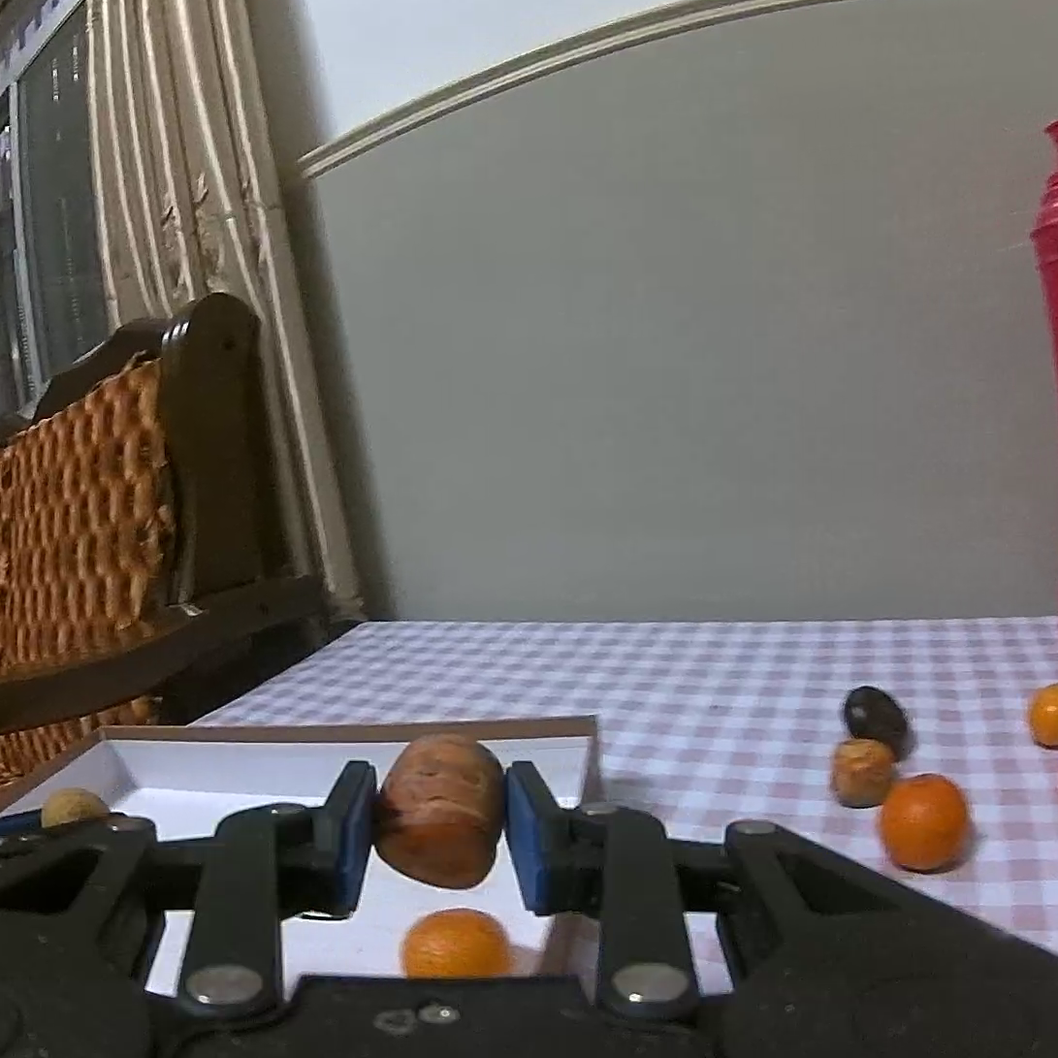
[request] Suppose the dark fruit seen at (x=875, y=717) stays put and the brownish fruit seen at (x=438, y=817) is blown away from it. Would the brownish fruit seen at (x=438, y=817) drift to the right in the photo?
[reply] no
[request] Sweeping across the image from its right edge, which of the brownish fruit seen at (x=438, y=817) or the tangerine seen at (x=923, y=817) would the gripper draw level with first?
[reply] the tangerine
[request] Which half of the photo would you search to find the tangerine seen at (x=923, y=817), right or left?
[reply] right
